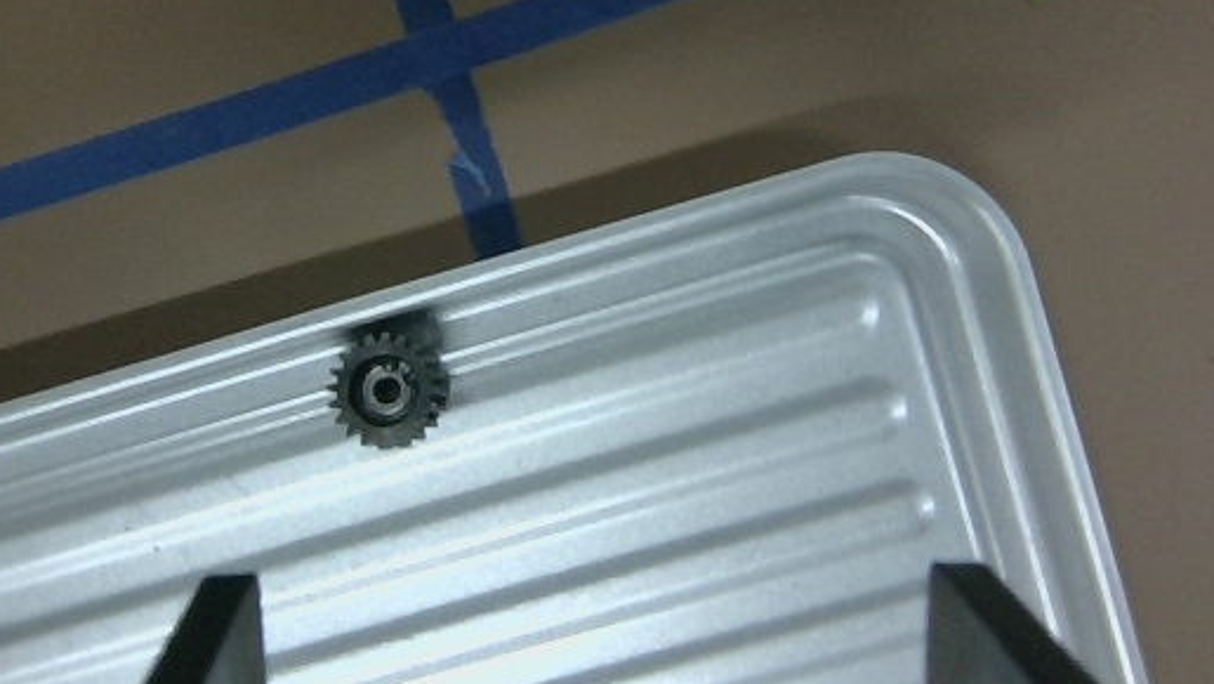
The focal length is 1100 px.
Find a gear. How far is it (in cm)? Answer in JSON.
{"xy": [390, 387], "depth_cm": 20.9}
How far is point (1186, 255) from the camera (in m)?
0.213
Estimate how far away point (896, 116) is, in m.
0.214
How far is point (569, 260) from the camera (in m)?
0.208
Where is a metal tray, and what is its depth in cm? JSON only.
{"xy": [750, 402], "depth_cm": 21.4}
